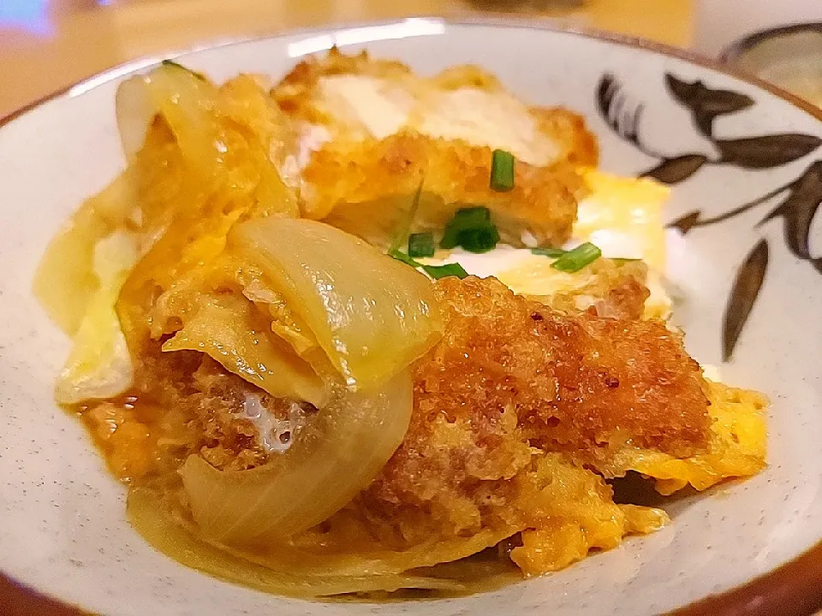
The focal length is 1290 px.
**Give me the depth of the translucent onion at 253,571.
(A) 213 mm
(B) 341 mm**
(A)

